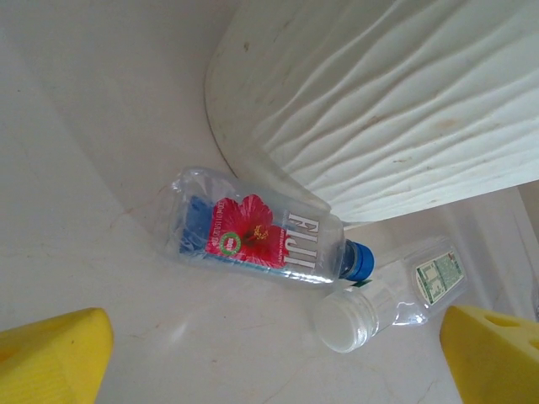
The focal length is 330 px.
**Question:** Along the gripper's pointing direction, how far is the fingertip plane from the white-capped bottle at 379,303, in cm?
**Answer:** 12.2 cm

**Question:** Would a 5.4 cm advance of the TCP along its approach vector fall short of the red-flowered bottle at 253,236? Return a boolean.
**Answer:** True

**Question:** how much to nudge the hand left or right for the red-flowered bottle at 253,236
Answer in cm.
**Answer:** 1.2 cm to the left

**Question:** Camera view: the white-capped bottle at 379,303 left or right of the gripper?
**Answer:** Right

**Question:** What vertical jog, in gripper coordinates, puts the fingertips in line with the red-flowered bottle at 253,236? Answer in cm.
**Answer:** 2.9 cm down

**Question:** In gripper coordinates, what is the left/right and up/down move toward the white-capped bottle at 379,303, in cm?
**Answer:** 8.0 cm to the right, 10.5 cm down

